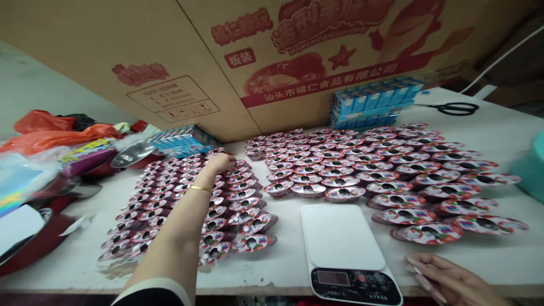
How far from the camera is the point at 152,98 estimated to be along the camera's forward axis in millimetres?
427

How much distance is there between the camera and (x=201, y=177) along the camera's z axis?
349 mm

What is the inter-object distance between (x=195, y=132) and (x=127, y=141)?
65.1 centimetres

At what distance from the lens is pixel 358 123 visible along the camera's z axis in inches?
19.50

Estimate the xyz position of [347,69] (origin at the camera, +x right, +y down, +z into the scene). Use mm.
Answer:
(216, -311, 371)

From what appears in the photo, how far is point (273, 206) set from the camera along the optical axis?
40.4 cm

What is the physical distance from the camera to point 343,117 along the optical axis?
0.45 metres

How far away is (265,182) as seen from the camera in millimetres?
488

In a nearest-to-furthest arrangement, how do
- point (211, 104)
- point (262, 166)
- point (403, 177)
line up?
point (403, 177)
point (211, 104)
point (262, 166)

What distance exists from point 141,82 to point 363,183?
71.5cm

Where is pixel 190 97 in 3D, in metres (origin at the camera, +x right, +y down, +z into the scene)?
(-0.262, -0.238, 0.433)

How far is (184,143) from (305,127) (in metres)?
0.54

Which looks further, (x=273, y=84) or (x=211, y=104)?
(x=211, y=104)

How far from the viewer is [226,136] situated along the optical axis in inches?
25.55

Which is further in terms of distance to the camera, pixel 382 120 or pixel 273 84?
pixel 382 120

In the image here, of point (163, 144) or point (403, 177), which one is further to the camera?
point (163, 144)

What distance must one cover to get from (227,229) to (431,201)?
508mm

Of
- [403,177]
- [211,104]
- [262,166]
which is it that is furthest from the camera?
[262,166]

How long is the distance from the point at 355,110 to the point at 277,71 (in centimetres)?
28.8

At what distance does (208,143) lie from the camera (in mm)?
602

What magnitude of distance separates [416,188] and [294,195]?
30.2 centimetres

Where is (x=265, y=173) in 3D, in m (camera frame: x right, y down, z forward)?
(-0.018, 0.105, 0.520)

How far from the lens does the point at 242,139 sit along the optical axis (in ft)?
2.28
